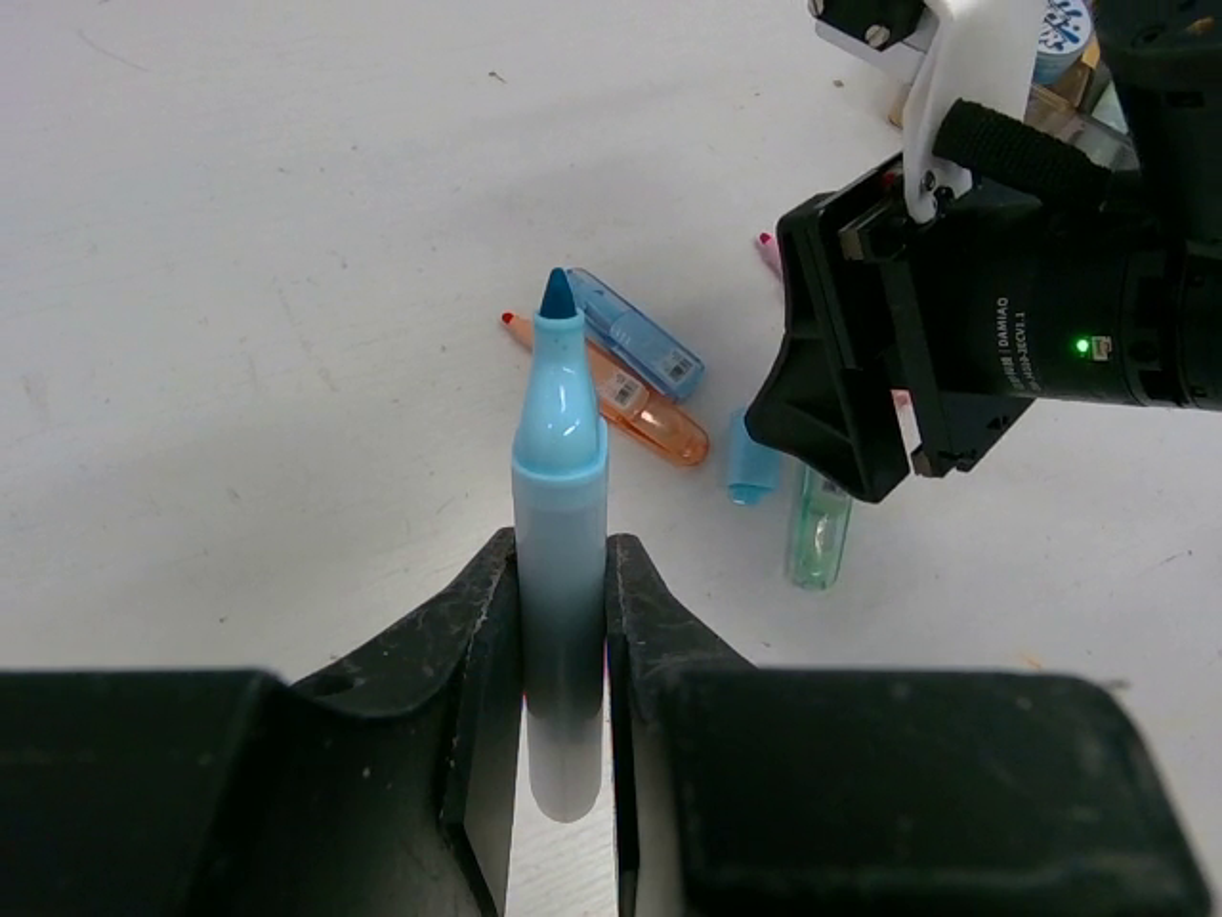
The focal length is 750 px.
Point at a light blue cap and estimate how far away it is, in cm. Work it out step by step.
Pixel: (753, 467)
Endpoints: (729, 456), (780, 459)
Span in the image = sqrt((780 - 729)**2 + (459 - 456)**2) = 51 px
True span ~ 2.4 cm
Depth = focal length * true span / span in the image = 750 * 2.4 / 51 = 35.3 cm
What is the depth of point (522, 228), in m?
0.380
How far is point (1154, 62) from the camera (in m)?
0.133
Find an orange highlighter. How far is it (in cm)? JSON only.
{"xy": [631, 405], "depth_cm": 34.9}
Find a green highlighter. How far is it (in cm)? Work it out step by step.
Pixel: (821, 507)
Endpoints: (791, 524), (847, 533)
Span in the image = sqrt((847 - 791)**2 + (533 - 524)**2) = 57 px
True span ~ 2.7 cm
Depth = focal length * true span / span in the image = 750 * 2.7 / 57 = 35.5 cm
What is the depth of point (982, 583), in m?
0.370
